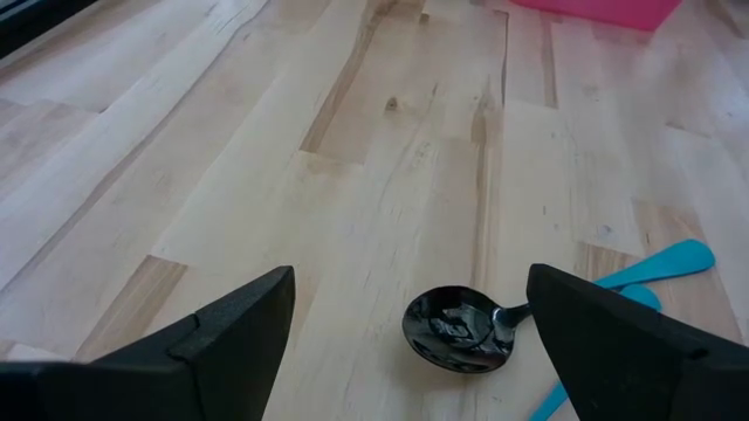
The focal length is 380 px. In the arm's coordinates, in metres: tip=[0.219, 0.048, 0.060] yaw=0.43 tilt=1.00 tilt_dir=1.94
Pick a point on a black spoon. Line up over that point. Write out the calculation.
Black spoon: at (457, 331)
Where the gripper would land: (385, 359)
Offset right in the image ≈ 0.028 m
Offset up in the image ≈ 0.005 m
Image right, in the arm's axes = (cos(yaw), sin(yaw)) = (cos(0.43), sin(0.43)) = (0.909, 0.417)
Image up, in the arm's axes = (-sin(yaw), cos(yaw)) = (-0.417, 0.909)
Move = offset right × image right + offset up × image up = 0.028 × (0.909, 0.417) + 0.005 × (-0.417, 0.909) = (0.023, 0.016) m
New position = tip + move = (0.219, 0.048) + (0.023, 0.016) = (0.242, 0.064) m
Length of the move = √(0.023² + 0.016²) = 0.028 m
Lined up to begin with (within 0.02 m)? 0.028 ≥ 0.02, so no
